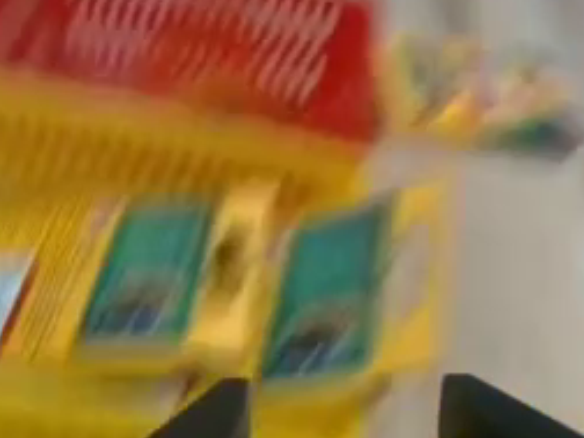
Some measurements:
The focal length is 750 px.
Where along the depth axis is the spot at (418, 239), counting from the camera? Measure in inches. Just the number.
7.7
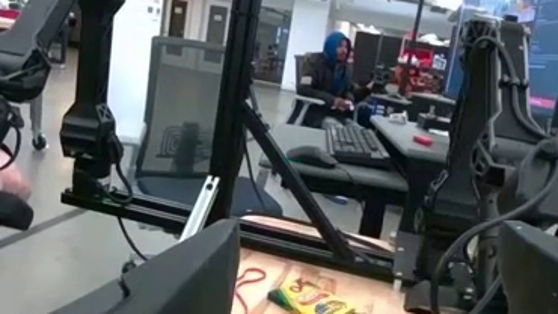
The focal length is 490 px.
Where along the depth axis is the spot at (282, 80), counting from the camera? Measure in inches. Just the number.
198.4
